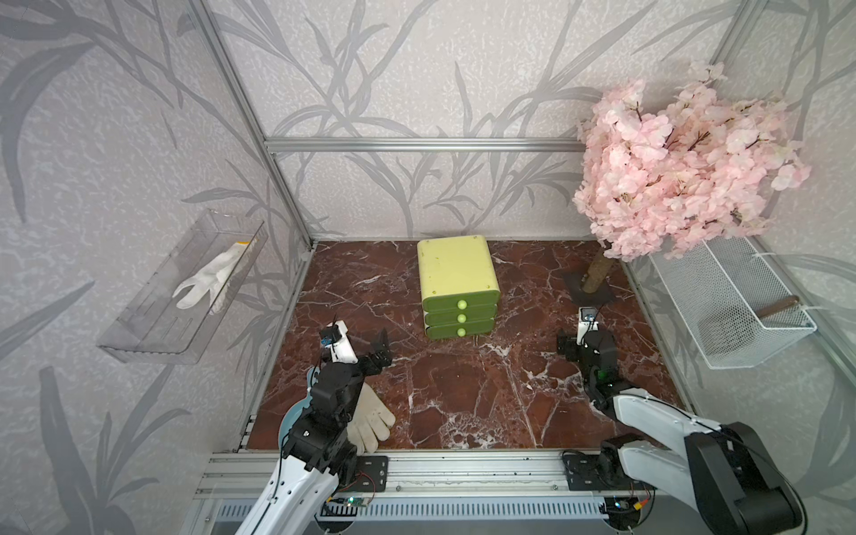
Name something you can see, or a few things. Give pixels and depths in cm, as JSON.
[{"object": "pink cherry blossom tree", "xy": [661, 175], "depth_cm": 68.0}, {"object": "white wire basket", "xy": [731, 300], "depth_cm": 64.1}, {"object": "brush in basket", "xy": [726, 334], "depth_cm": 87.0}]
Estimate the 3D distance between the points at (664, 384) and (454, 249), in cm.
67.8
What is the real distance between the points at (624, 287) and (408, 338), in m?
0.729
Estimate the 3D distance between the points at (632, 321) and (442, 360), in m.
0.603
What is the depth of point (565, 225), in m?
1.238
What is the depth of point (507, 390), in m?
0.880
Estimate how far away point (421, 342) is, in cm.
96.8
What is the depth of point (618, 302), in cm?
106.1
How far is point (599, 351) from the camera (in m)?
0.666
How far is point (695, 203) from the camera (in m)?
0.615
